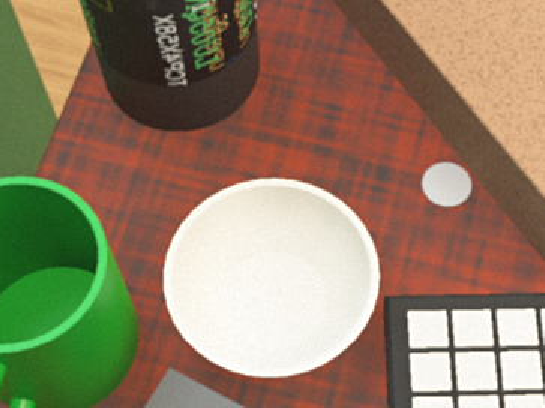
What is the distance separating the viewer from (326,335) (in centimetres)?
48.2

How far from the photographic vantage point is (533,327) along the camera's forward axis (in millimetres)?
472

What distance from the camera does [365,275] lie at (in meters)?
0.48

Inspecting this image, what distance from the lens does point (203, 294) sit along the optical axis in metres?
0.49

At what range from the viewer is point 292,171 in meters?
0.53
